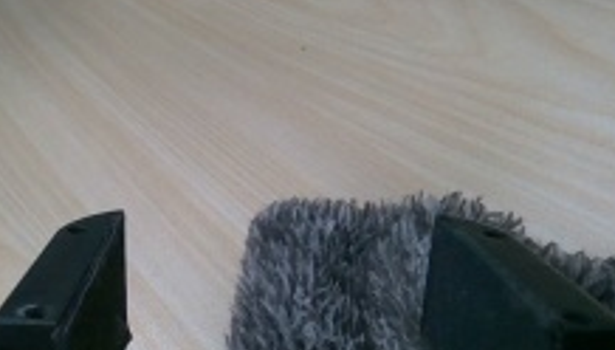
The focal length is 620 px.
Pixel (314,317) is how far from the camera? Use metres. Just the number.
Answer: 0.123
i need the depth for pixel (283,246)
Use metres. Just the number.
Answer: 0.129
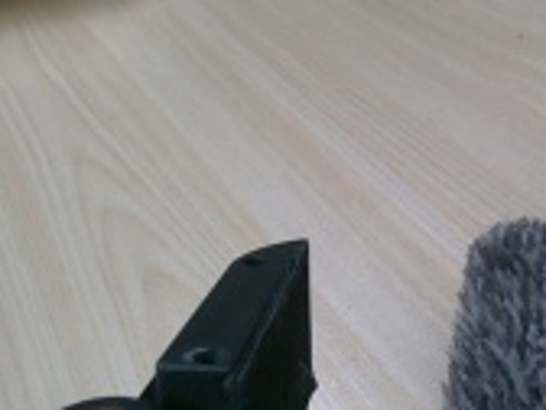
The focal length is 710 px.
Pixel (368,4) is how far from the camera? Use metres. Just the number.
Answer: 0.264
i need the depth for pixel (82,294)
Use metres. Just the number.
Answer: 0.248
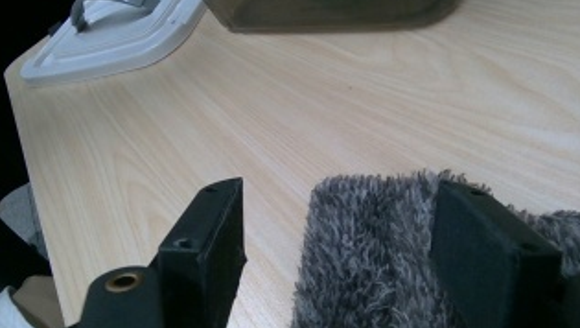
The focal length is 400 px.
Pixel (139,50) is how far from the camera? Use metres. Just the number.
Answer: 0.363
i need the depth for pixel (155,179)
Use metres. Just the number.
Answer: 0.259
